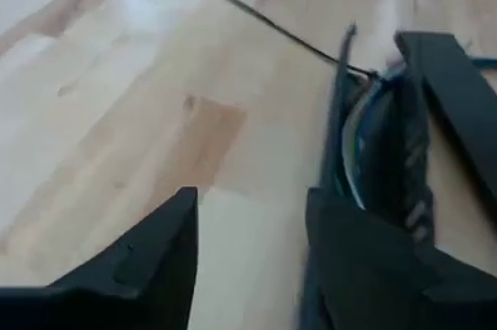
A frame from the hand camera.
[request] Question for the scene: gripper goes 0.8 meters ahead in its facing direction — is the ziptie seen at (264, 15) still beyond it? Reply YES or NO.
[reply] NO.
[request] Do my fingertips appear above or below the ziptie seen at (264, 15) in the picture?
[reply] Below.
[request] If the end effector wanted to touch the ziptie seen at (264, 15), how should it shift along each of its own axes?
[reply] Right by 0.034 meters; up by 0.029 meters; forward by 0.312 meters.
